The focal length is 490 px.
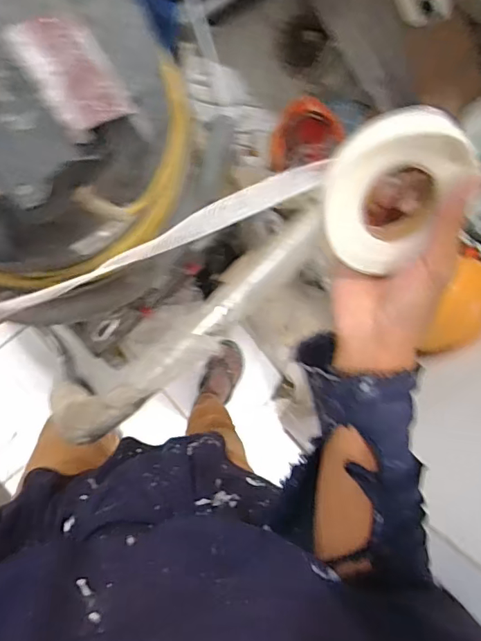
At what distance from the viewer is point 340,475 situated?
1.222 feet

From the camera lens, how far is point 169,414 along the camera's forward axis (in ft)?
4.255

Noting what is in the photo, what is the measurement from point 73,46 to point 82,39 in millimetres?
13

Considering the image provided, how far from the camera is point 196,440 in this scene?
1.990 feet

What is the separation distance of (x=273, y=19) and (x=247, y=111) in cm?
25.9

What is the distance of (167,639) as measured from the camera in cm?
25.7

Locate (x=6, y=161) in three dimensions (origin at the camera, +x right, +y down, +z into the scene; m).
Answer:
(-0.227, -0.153, 0.493)

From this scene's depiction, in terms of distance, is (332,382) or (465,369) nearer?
(332,382)

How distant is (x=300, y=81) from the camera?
5.271 feet

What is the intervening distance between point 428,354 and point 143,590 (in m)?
0.892

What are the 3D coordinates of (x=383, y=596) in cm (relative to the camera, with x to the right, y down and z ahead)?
(9.9, 19.2, 33.0)

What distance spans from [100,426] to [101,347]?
72.9 cm

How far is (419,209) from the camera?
0.352 m

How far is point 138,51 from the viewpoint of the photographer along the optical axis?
57.9 cm

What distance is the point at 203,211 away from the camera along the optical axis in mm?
346

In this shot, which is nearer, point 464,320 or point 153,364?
point 153,364

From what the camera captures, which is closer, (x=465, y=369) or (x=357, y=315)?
(x=357, y=315)

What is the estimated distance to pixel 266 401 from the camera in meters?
1.521

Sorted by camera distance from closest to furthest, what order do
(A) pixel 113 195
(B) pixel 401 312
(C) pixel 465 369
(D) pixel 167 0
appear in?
(B) pixel 401 312 < (A) pixel 113 195 < (C) pixel 465 369 < (D) pixel 167 0

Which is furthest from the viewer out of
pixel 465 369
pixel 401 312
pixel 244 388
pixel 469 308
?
pixel 244 388

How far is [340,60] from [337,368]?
1.197m

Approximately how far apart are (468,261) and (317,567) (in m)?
0.830

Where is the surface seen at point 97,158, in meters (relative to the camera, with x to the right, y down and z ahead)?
(-0.142, -0.159, 0.503)
